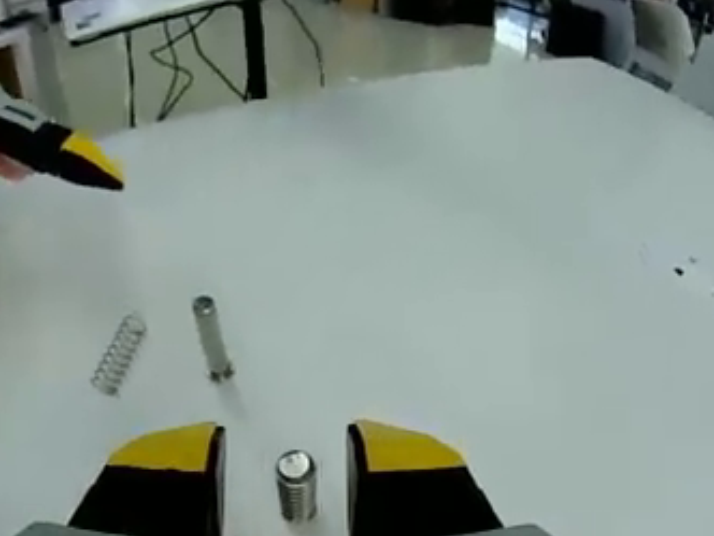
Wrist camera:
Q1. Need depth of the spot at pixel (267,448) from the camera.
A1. Roughly 0.217 meters.

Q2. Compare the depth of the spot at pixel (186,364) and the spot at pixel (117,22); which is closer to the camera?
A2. The nearer one is the spot at pixel (186,364).

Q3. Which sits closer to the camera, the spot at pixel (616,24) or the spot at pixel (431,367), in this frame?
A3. The closer one is the spot at pixel (431,367).

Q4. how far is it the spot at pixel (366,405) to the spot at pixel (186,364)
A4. About 0.108 meters, straight-line.

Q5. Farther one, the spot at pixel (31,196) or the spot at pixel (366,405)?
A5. The spot at pixel (31,196) is further away.

